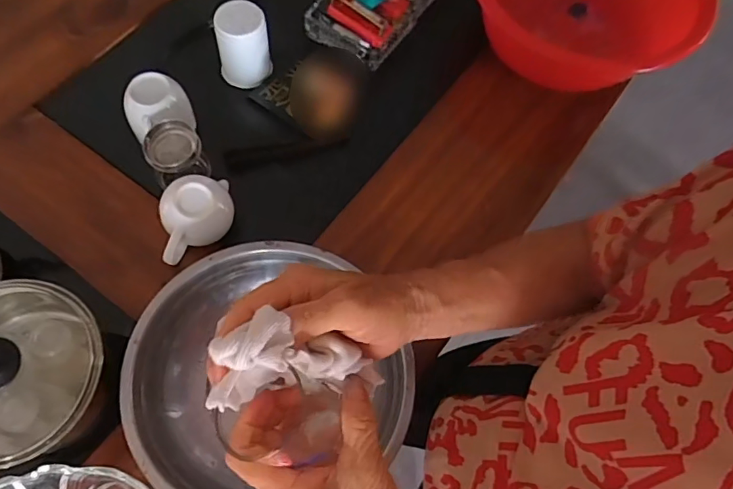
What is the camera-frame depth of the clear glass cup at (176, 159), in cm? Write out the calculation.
Edges: (163, 121), (184, 176)
Physical size across the view: about 6.8 cm
Apparent size = sqrt((184 - 163)^2 + (176 - 121)^2) = 59 px
Focal length: about 490 px
Depth = focal length * physical size / apparent size = 490 * 6.8 / 59 = 56.5 cm
